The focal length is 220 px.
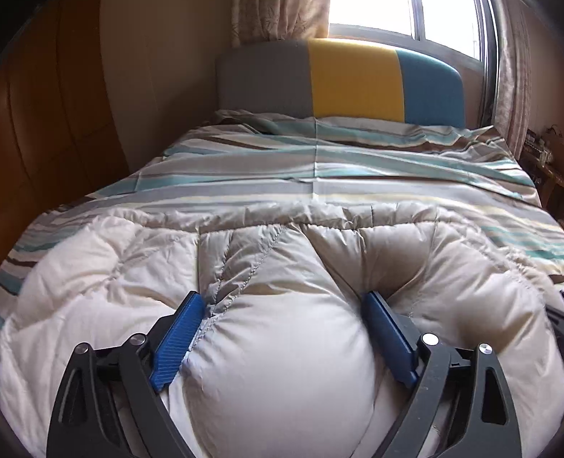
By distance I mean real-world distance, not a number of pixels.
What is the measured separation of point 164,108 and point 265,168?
1.114 metres

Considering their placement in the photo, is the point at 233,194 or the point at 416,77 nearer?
the point at 233,194

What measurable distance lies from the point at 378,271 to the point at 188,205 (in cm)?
28.2

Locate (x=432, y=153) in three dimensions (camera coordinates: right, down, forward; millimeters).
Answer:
(538, -275, 632)

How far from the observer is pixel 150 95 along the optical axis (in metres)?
1.027

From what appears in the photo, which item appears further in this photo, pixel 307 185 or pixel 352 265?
pixel 307 185

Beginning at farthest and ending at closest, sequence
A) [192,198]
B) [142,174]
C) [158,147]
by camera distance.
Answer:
[158,147] > [142,174] > [192,198]

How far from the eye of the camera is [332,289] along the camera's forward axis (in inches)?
4.30

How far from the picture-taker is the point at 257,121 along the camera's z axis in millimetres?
735

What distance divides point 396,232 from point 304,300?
0.066 metres

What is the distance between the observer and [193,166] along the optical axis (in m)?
0.479

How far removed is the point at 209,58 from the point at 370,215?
1261 millimetres

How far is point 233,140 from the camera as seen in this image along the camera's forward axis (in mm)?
619

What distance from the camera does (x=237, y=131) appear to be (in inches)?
27.43

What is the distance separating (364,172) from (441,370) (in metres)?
0.415

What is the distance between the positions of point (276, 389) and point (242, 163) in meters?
0.466

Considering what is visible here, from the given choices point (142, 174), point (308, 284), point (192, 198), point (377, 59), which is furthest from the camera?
point (377, 59)

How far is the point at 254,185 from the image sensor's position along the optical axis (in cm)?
34.3

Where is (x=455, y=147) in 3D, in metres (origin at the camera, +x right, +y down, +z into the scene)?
(0.679, -0.325, 0.637)

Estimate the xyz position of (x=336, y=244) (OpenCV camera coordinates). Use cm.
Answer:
(3.0, 0.9, 12.0)

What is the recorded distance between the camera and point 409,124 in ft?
2.415

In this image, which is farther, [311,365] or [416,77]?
[416,77]

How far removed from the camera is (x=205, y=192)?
13.50 inches
